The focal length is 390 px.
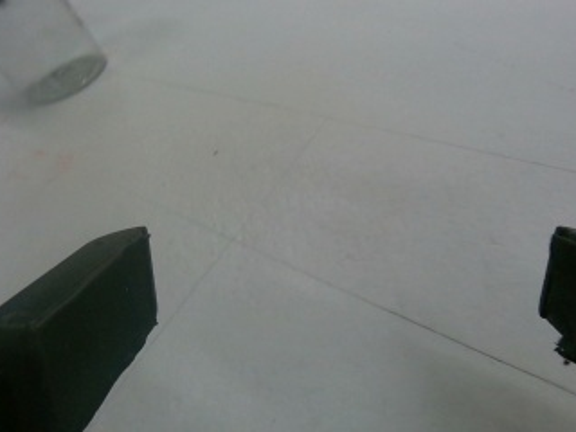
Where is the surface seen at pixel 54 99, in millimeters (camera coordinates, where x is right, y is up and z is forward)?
(-189, 95, 328)

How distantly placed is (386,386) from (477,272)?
0.188 feet

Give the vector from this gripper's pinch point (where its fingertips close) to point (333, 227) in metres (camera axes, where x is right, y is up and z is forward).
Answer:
(0.006, 0.001, 0.070)

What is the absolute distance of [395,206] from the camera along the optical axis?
0.179 m

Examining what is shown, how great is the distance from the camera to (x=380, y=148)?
20.3 centimetres

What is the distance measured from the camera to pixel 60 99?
12.88 inches

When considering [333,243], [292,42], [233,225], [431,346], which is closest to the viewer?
[431,346]

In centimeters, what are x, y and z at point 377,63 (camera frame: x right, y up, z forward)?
(5.8, 9.8, 25.0)

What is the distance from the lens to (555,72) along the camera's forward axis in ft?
0.674

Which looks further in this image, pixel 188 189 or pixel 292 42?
pixel 292 42

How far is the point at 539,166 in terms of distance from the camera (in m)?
0.172

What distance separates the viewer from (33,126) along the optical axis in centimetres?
31.1

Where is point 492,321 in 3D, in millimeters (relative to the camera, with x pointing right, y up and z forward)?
(74, -38, 138)

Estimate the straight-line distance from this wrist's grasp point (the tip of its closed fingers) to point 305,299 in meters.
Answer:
0.059

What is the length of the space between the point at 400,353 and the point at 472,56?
18.7 cm

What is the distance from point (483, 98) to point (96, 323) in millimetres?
214

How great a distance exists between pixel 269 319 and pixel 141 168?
0.448 ft

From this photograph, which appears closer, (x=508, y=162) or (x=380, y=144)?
(x=508, y=162)

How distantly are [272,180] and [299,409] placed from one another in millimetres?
113

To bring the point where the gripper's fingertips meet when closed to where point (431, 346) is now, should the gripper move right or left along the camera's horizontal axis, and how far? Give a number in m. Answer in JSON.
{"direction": "right", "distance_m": 0.036}

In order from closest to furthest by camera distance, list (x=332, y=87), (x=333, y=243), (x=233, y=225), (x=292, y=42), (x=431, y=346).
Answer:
(x=431, y=346) < (x=333, y=243) < (x=233, y=225) < (x=332, y=87) < (x=292, y=42)

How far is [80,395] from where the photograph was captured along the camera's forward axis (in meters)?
0.065

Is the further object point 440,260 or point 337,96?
point 337,96

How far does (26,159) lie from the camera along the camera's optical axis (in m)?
0.284

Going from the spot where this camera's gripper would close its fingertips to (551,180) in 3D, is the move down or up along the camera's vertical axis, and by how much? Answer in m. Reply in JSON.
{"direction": "up", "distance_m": 0.022}

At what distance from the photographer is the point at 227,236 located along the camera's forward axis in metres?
0.194

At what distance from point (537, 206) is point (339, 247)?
3.40 inches
